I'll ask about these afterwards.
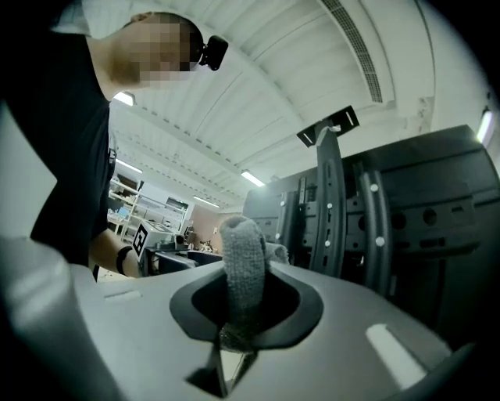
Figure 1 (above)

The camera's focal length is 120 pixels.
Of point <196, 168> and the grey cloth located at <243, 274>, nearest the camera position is the grey cloth located at <243, 274>.
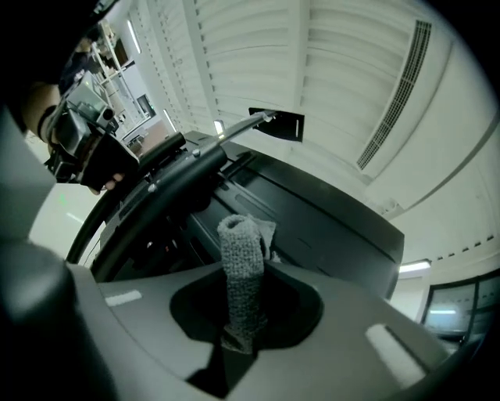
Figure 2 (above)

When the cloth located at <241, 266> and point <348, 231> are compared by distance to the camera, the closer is the cloth located at <241, 266>.
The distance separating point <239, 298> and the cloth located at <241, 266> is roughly 29 mm.
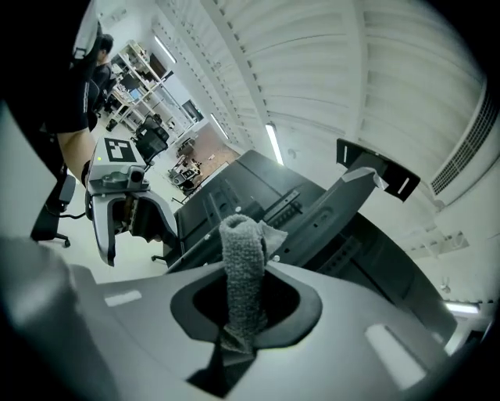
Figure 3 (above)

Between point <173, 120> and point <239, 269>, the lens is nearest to point <239, 269>.
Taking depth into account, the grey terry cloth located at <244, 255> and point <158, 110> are 5410 mm apart.
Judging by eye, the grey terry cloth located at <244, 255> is 74 mm from the camera.
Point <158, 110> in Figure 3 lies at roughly 2918 mm from the camera.
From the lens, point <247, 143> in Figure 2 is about 2341 mm away.
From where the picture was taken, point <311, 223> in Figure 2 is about 229 mm away.
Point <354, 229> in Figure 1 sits 197 mm from the camera.
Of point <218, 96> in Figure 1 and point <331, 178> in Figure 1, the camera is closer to point <331, 178> in Figure 1.
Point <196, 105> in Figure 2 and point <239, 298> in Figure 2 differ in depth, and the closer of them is point <239, 298> in Figure 2.
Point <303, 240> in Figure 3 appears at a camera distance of 201 mm.
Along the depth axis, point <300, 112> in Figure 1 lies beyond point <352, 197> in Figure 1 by 1000 mm.
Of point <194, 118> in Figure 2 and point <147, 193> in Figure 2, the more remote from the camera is point <194, 118> in Figure 2.
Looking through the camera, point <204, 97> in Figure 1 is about 1268 mm away.
